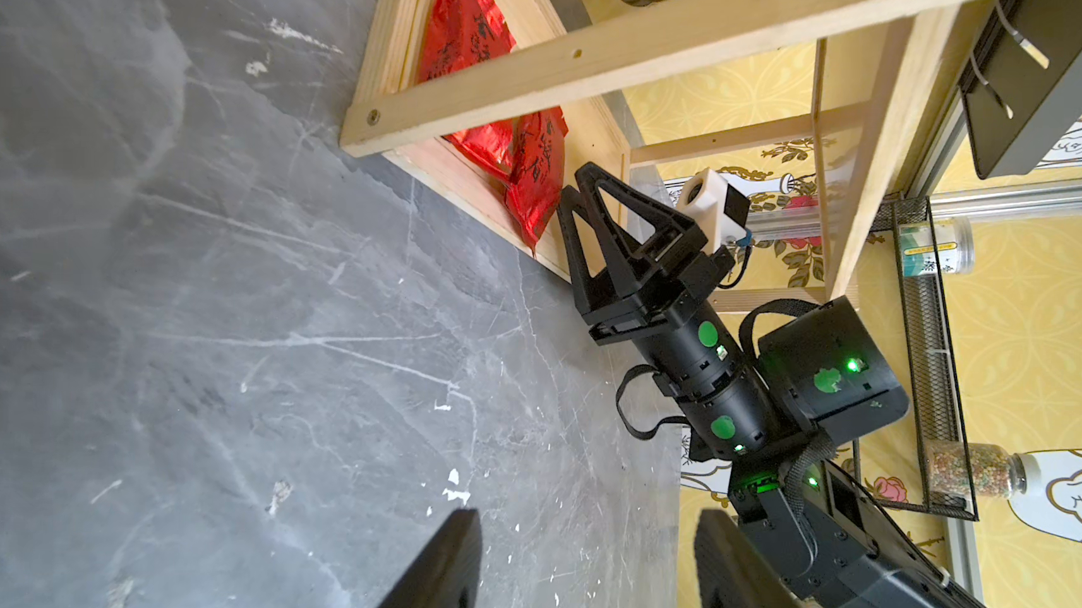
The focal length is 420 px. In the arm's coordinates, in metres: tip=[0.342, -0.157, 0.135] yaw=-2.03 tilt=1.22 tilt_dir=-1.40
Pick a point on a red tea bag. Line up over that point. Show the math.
Red tea bag: at (467, 35)
Where the gripper would land: (244, 466)
Offset right in the image ≈ 0.049 m
Offset up in the image ≈ 0.170 m
Image right, in the arm's axes = (cos(yaw), sin(yaw)) = (cos(-2.03), sin(-2.03)) = (-0.443, -0.896)
Image up, in the arm's axes = (-sin(yaw), cos(yaw)) = (0.896, -0.443)
Move = offset right * image right + offset up * image up = 0.049 * (-0.443, -0.896) + 0.170 * (0.896, -0.443) = (0.131, -0.119) m
New position = tip + move = (0.342, -0.157) + (0.131, -0.119) = (0.473, -0.276) m
Length of the move = sqrt(0.131^2 + (-0.119)^2) = 0.177 m
Lined up already (within 0.02 m)? 0.177 >= 0.02, so no
